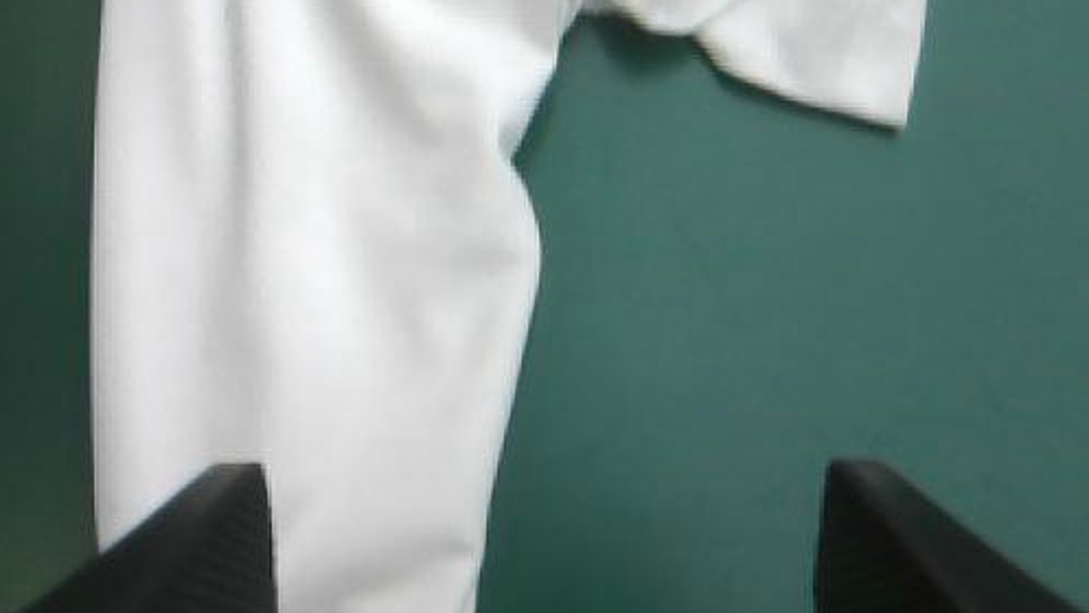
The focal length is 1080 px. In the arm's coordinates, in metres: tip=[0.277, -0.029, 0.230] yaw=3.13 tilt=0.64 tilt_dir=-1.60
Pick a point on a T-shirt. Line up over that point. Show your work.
T-shirt: pixel (325, 241)
Going straight down, the gripper lands at: (547, 550)
Offset right in the image ≈ -0.056 m
Offset up in the image ≈ 0.078 m
Image right, in the arm's axes = (cos(yaw), sin(yaw)) = (cos(3.13), sin(3.13)) = (-1.000, 0.012)
Image up, in the arm's axes = (-sin(yaw), cos(yaw)) = (-0.012, -1.000)
Move = offset right · image right + offset up · image up = -0.056 · (-1.000, 0.012) + 0.078 · (-0.012, -1.000) = (0.055, -0.079) m
New position = tip + move = (0.277, -0.029) + (0.055, -0.079) = (0.332, -0.108) m
Distance to move = √(0.055² + (-0.079)²) = 0.096 m
Already lined up (within 0.02 m)? 0.096 ≥ 0.02, so no
